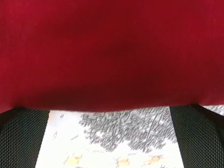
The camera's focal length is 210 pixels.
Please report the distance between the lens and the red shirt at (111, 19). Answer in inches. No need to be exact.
4
